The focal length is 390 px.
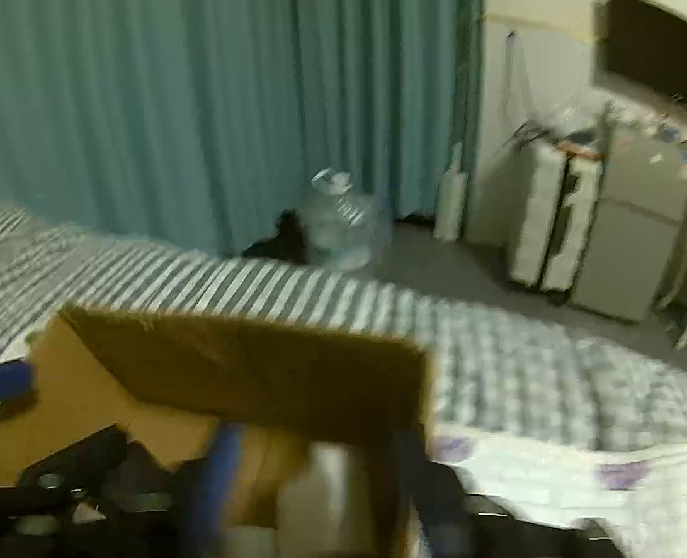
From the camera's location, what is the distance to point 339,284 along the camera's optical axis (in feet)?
1.240

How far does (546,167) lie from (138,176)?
1425 millimetres

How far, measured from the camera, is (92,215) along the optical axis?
102.1 centimetres

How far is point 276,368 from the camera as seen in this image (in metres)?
0.191

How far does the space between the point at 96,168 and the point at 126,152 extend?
4.90 inches

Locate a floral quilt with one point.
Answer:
[664, 535]

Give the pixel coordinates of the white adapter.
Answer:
(328, 498)

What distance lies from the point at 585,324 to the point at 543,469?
152.5cm

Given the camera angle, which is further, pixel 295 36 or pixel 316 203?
pixel 295 36

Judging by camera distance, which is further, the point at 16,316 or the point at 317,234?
the point at 317,234

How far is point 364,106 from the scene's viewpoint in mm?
1912

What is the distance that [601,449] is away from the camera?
0.716ft

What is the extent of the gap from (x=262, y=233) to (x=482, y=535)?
1.896 m

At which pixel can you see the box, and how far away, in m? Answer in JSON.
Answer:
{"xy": [254, 372], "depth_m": 0.197}

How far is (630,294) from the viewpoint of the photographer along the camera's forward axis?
134.9 centimetres

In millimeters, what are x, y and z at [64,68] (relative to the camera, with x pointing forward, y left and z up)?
(771, 761, 638)

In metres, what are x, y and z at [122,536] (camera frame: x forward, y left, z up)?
(0.060, 0.047, -0.054)

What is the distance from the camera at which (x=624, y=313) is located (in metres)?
1.401

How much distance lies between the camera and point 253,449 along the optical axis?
0.233 meters

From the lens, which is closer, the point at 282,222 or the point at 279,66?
the point at 279,66
